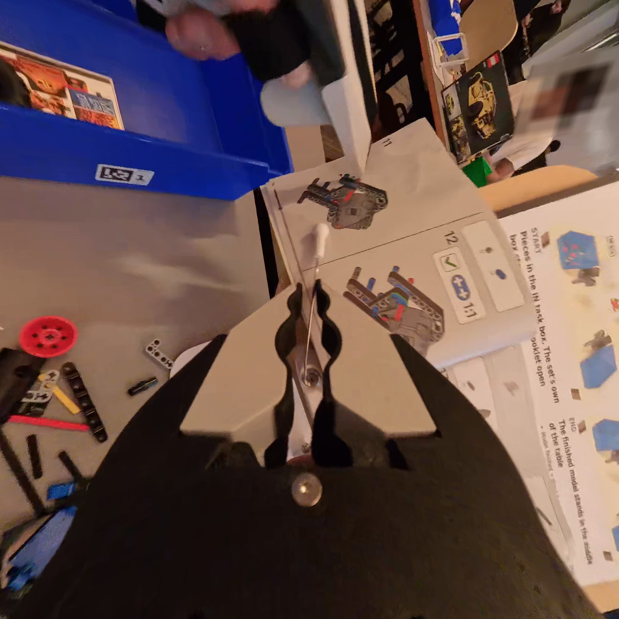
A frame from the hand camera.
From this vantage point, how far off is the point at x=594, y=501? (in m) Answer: About 0.185 meters.
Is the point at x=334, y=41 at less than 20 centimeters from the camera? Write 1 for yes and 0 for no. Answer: 1
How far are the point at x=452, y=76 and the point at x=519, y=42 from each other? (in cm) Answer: Around 343.6 centimeters.
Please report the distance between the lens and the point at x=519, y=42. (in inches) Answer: Maybe 131.2 inches.
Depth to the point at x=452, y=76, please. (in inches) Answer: Looks like 56.5 inches.
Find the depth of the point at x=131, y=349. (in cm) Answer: The point at x=131, y=349 sits about 24.2 centimeters away.
